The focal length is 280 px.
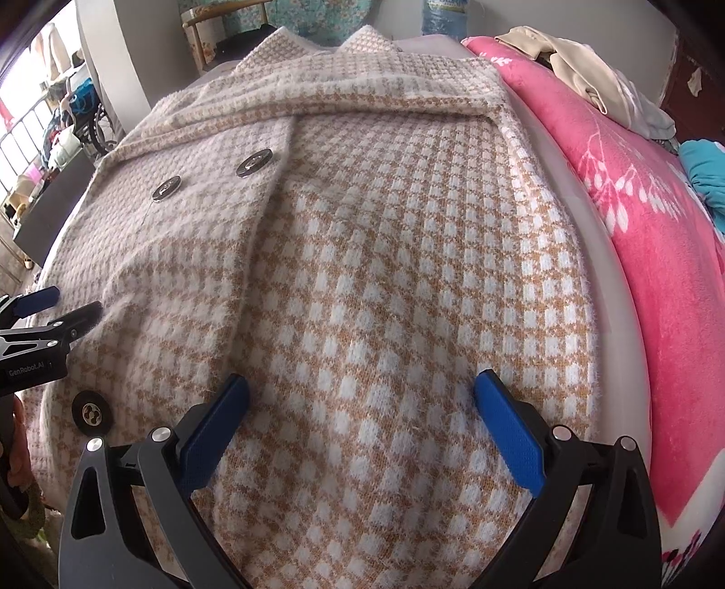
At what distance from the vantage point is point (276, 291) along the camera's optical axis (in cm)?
12.4

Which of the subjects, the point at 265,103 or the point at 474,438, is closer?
the point at 474,438

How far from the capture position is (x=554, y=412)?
9.5 cm

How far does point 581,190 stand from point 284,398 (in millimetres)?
246

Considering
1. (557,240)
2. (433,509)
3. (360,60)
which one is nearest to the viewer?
(433,509)

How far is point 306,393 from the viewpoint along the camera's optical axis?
0.352 ft

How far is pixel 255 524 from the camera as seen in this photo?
3.23 inches

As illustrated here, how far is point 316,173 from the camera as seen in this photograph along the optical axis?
15.9 centimetres

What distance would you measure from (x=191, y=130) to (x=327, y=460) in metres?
0.30

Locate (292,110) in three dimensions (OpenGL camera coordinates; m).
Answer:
(-0.059, 0.166, -0.198)

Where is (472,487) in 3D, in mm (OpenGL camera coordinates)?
(46, -77, -88)

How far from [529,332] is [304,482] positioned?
120 millimetres

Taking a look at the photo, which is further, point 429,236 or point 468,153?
point 468,153

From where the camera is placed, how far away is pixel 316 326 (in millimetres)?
119

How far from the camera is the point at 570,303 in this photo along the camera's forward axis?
11.0cm

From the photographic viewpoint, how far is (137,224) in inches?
6.00

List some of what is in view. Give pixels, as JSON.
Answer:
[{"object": "bright pink floral blanket", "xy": [643, 226]}]

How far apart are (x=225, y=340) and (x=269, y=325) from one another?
21mm
